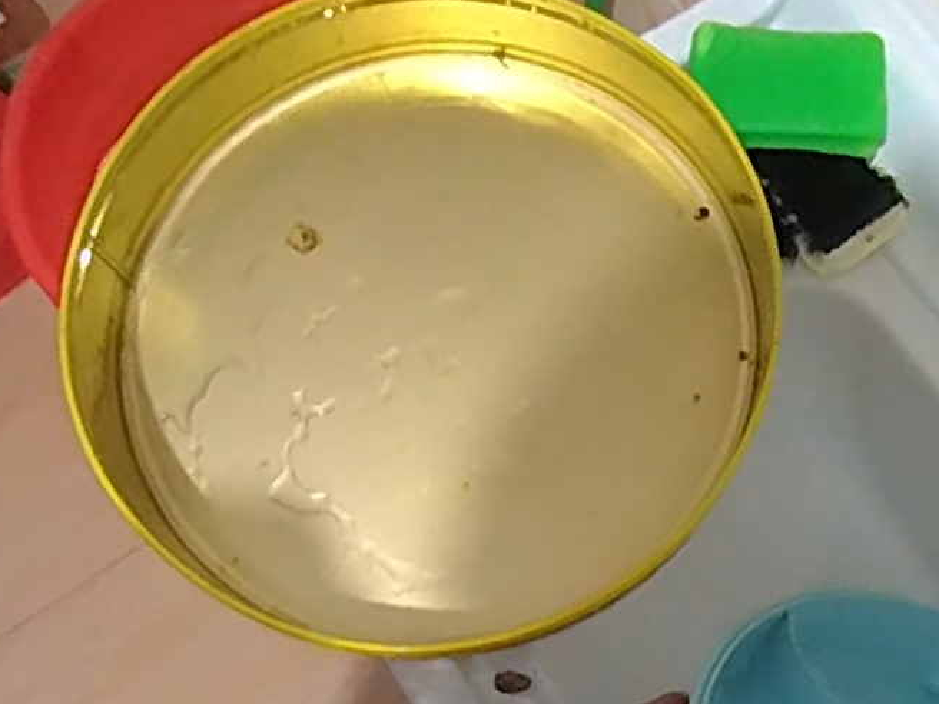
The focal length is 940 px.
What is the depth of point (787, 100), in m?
0.50
